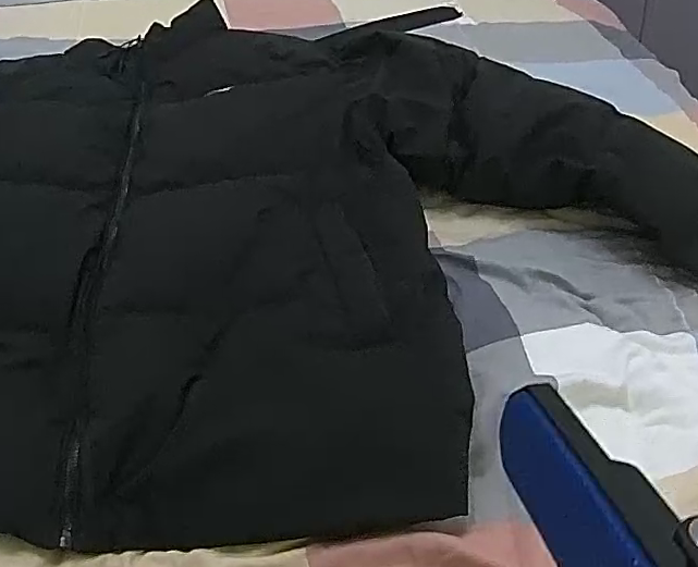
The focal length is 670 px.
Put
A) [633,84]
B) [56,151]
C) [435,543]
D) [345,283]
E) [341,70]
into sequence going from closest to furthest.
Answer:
[435,543] < [345,283] < [56,151] < [341,70] < [633,84]

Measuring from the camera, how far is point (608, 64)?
97.4cm

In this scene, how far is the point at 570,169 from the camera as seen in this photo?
608 mm

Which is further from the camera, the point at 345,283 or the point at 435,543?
the point at 345,283

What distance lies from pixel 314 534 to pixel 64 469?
0.530 ft

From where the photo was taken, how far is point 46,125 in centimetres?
63.6

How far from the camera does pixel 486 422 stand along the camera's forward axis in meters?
0.47

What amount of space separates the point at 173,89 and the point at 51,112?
0.15 m

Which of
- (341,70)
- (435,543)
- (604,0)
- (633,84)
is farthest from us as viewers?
(604,0)

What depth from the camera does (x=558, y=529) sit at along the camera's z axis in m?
0.10

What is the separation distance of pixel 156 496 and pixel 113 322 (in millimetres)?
139

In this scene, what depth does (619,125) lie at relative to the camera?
0.63 m

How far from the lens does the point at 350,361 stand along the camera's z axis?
0.44 metres

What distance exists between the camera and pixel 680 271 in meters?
0.61

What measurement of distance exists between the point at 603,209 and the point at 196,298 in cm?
42.6

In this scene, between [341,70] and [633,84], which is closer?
[341,70]

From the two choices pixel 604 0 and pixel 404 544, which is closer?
pixel 404 544

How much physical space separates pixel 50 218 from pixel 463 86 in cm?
44.0

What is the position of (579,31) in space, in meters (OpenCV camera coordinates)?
(0.427, -0.426, 1.082)

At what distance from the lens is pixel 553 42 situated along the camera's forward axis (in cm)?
102.5

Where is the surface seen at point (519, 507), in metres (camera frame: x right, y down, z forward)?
(0.120, 0.153, 0.429)

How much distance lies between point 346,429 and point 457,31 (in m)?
0.82

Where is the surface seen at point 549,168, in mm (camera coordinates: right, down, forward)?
(194, -104, 616)
